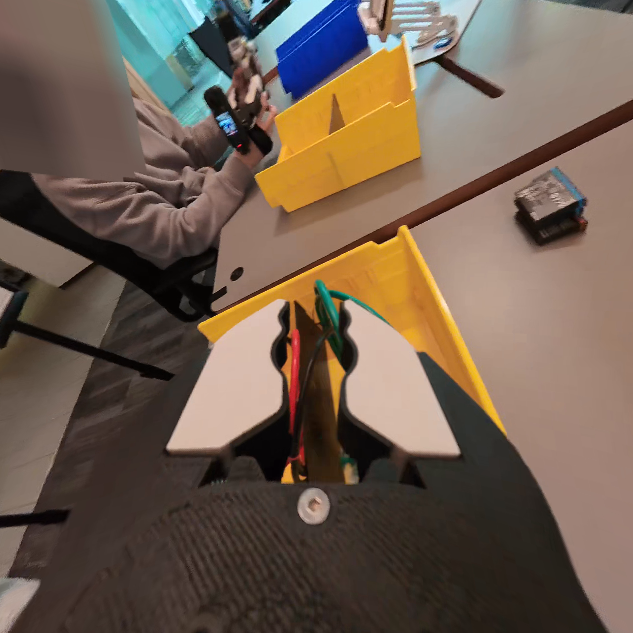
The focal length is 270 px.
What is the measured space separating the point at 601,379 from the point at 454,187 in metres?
0.285

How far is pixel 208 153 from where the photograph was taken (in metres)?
0.904

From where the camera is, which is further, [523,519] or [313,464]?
[313,464]

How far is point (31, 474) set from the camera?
77.58 inches

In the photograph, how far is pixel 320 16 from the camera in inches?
34.81

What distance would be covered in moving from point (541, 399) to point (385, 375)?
0.230 m

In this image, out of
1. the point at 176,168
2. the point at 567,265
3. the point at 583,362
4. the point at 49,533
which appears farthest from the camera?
the point at 49,533

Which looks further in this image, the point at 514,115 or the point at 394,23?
the point at 394,23

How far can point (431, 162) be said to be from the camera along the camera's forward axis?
43.3 centimetres

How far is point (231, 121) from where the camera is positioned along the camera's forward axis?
608 millimetres

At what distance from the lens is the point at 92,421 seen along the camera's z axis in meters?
1.919

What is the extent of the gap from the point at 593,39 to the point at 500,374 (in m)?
0.521

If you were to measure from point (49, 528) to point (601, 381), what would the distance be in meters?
2.546

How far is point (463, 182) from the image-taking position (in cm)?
38.0

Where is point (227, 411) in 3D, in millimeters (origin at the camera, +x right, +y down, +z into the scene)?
(-24, 25, 72)

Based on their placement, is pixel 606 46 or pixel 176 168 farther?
pixel 176 168

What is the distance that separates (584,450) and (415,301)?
0.191 m

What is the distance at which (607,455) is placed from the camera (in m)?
0.199

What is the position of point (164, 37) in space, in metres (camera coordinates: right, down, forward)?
(-2.368, -4.338, 4.235)

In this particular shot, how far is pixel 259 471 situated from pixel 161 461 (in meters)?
0.022

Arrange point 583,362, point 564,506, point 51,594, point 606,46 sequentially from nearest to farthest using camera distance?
point 51,594 < point 564,506 < point 583,362 < point 606,46

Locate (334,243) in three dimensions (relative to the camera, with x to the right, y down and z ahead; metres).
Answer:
(0.029, -0.122, 0.451)

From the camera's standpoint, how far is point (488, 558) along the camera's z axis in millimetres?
44
